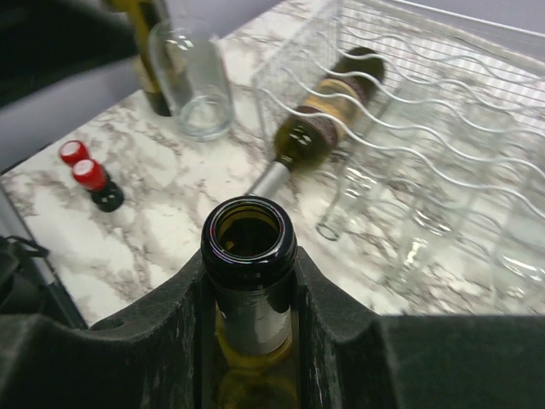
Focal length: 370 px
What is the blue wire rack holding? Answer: The wire rack is white, not blue, and it is holding bottles.
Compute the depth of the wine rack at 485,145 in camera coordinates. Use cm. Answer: 50.1
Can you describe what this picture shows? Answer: A gripper is in the foreground with a bottle between its jaws, above a marble-patterned surface holding a white wire rack of bottles, an empty glass and some small red-topped items.
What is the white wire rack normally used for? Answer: It is used for holding and storing bottles.
